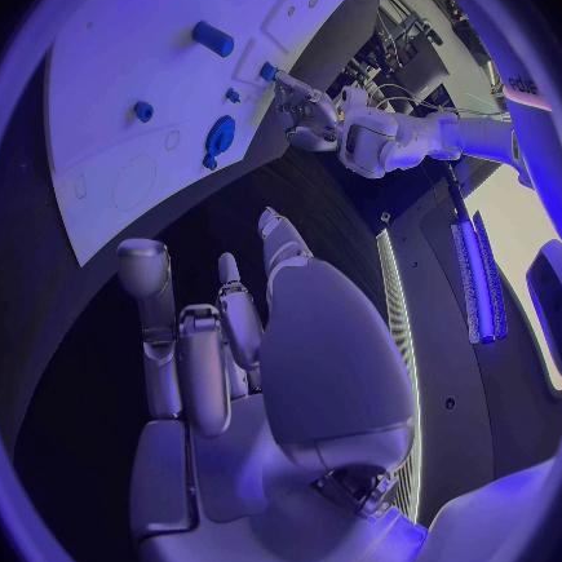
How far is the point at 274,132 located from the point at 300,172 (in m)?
1.367

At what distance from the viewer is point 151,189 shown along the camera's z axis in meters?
0.186

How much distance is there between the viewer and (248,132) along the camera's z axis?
327 millimetres

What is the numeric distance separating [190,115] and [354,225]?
84.23 inches

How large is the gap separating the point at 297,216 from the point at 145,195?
1.178 metres

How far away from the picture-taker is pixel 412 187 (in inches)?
78.49

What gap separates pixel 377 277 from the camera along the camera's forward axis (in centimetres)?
181.6

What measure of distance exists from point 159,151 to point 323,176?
7.526ft

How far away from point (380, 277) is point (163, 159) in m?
2.160

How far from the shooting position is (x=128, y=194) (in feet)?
0.491

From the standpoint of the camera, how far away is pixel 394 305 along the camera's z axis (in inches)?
61.94

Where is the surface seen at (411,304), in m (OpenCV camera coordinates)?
(1.257, 0.167, 1.401)

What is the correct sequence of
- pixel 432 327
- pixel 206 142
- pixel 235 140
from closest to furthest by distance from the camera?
1. pixel 206 142
2. pixel 235 140
3. pixel 432 327

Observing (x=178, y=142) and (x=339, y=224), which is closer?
(x=178, y=142)

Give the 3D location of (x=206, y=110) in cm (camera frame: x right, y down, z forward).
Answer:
(-9.9, -18.4, 18.0)

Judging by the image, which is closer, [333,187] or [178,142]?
[178,142]

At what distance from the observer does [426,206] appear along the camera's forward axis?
1.809m

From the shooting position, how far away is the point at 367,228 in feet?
7.571

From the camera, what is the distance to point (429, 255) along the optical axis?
1.454 meters

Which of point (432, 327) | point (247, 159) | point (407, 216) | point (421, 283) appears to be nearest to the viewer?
point (247, 159)

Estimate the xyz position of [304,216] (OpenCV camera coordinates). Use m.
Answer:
(0.184, -0.409, 1.339)

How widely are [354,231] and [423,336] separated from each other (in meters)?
1.166

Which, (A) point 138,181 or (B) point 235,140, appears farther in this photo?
(B) point 235,140
